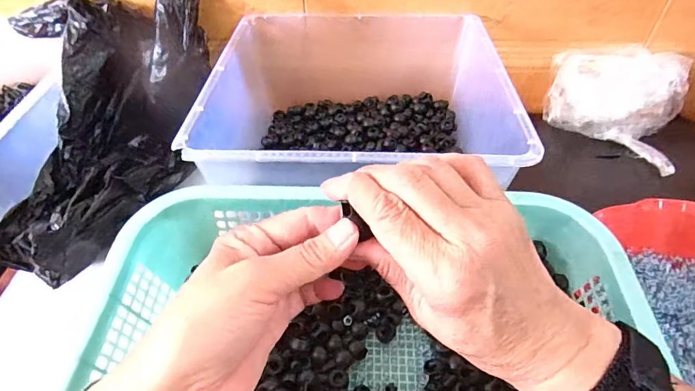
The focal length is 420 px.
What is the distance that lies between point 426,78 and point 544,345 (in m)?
0.452

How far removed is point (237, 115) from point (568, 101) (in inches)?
16.92

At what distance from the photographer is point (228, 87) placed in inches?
17.73

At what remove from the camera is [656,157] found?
1.746ft

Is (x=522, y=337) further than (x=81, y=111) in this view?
No

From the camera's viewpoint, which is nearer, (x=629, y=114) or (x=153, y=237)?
(x=153, y=237)

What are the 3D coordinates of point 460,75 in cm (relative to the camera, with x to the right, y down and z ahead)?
(14.7, -15.6, 55.0)

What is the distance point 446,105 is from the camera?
57.8cm

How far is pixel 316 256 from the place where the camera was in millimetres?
208

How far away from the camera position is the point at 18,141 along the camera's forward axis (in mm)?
412

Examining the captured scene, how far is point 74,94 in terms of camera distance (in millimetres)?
463

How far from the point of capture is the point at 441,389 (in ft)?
1.079

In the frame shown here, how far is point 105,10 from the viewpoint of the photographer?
19.99 inches

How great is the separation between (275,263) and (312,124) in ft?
1.298

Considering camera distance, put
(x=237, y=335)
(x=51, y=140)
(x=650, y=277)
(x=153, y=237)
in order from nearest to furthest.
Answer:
(x=237, y=335), (x=153, y=237), (x=650, y=277), (x=51, y=140)

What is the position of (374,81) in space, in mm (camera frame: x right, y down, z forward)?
(39, -163, 600)

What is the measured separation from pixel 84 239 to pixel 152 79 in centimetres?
19.9

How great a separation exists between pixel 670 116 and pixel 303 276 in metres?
0.586

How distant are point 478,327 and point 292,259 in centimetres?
9.2

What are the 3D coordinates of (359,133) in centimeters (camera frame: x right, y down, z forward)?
(1.6, -8.0, 54.9)

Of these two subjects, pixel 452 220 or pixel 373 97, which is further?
pixel 373 97

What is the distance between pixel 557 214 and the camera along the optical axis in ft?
1.161

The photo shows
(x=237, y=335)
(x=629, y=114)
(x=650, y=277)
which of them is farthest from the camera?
(x=629, y=114)
